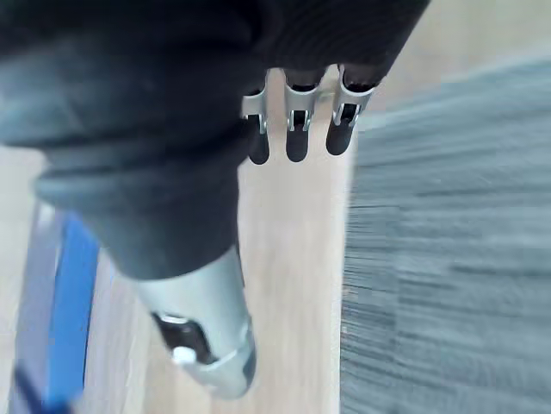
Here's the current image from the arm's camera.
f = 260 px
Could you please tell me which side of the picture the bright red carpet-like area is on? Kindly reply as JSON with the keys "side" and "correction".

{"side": "right", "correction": "The carpet-like area is grey, not bright red."}

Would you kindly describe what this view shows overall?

A robotic hand with black and silver parts reaches in from the top, over a pale wood-look surface. A blue item is partly visible at the left, and a grey, streaky, carpet-like area fills the right side. The picture is somewhat blurry.

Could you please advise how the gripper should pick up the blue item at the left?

Slowly, with a gentle grip on its edges.

So how far away from us is the point at 73,302 in this picture? Answer in inches. A rough figure will do. Digits only.

13

